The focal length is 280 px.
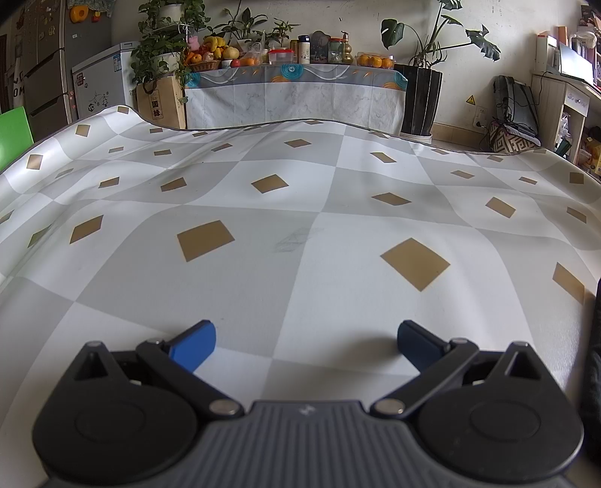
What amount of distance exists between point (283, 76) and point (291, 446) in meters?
1.550

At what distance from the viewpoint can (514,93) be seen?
117.5 centimetres

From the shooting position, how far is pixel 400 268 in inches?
7.63

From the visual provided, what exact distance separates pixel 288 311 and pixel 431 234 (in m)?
0.148

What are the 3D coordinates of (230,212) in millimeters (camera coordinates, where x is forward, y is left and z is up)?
(266, 75, 46)

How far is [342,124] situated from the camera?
66.3 cm

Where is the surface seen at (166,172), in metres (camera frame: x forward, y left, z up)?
(0.478, 0.272, 0.169)

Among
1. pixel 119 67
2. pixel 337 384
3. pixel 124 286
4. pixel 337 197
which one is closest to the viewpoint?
pixel 337 384

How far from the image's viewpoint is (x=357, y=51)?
4.317 feet

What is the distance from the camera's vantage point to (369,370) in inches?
5.31

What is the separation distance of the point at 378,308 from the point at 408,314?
20mm

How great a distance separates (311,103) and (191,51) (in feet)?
2.776

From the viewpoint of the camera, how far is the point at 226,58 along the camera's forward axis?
4.140 feet

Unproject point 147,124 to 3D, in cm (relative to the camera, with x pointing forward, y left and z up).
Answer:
(73.5, 52.5, 44.4)

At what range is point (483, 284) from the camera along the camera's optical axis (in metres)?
0.179

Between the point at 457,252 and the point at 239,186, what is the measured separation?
0.297m

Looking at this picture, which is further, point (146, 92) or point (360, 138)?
point (146, 92)

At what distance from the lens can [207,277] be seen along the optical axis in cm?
18.7

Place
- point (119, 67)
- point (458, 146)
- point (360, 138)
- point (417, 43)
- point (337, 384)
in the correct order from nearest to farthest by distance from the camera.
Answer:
point (337, 384) → point (360, 138) → point (119, 67) → point (417, 43) → point (458, 146)

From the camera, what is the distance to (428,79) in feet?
3.808

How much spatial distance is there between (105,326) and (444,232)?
28.6 centimetres

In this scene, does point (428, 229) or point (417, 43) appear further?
point (417, 43)

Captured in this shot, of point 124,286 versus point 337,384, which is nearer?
point 337,384
